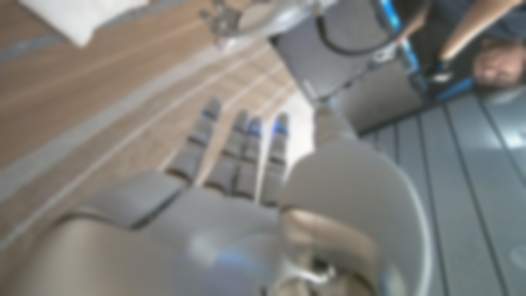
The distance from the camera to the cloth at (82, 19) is 0.26 metres.
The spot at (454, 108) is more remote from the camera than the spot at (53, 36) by 1.40 metres.
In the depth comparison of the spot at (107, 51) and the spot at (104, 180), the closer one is the spot at (107, 51).
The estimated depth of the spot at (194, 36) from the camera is 0.60 metres.
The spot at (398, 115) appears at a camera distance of 2.08 metres.
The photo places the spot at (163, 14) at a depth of 0.40 metres.
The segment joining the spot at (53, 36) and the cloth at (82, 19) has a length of 0.04 metres.
